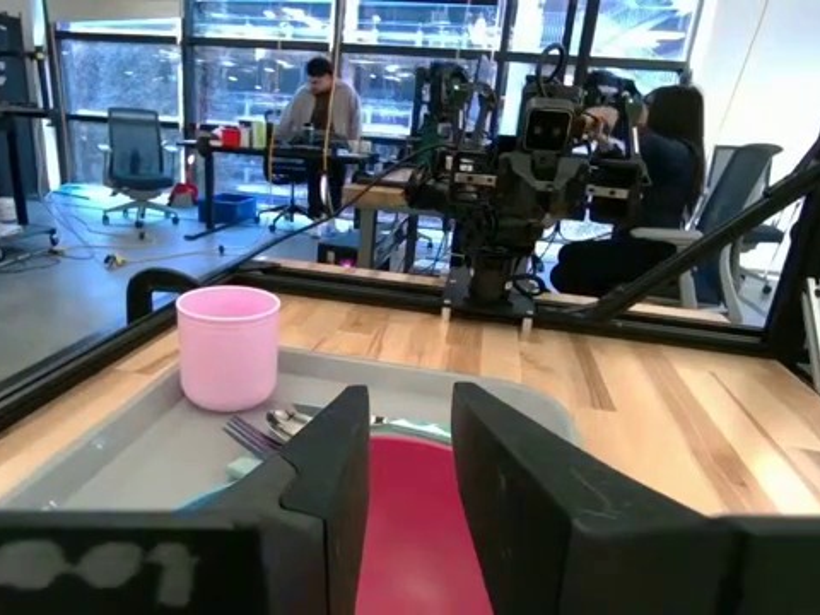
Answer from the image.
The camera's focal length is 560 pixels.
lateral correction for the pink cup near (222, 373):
left
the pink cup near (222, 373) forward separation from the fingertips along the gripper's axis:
31.3 cm
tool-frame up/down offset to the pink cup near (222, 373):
down by 14.6 cm
